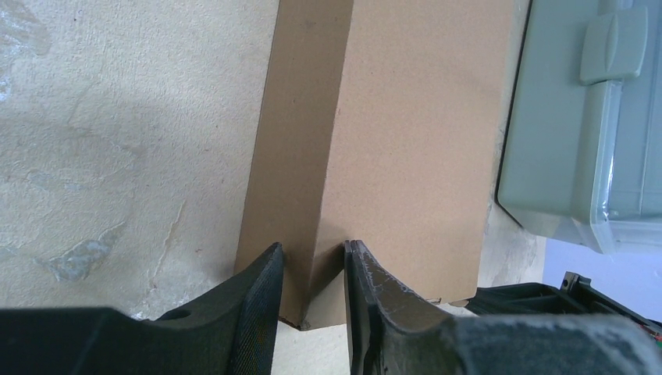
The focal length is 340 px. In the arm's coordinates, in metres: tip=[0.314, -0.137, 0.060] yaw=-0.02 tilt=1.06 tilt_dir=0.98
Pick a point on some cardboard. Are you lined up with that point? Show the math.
Cardboard: pixel (375, 144)
Spot straight below the gripper: (318, 245)
Gap right in the picture ≈ 0.024 m
Gap up in the picture ≈ 0.046 m
Picture right, in the arm's axes = (cos(yaw), sin(yaw)) = (cos(-0.02), sin(-0.02)) = (1.000, -0.020)
Picture up, in the arm's axes = (-sin(yaw), cos(yaw)) = (0.020, 1.000)
Move = gap right × picture right + gap up × picture up = 0.024 × (1.000, -0.020) + 0.046 × (0.020, 1.000) = (0.025, 0.046) m
Goal = tip + move = (0.314, -0.137) + (0.025, 0.046) = (0.339, -0.091) m
Distance to move = √(0.025² + 0.046²) = 0.052 m
Lined up (within 0.02 m)? 0.052 ≥ 0.02, so no
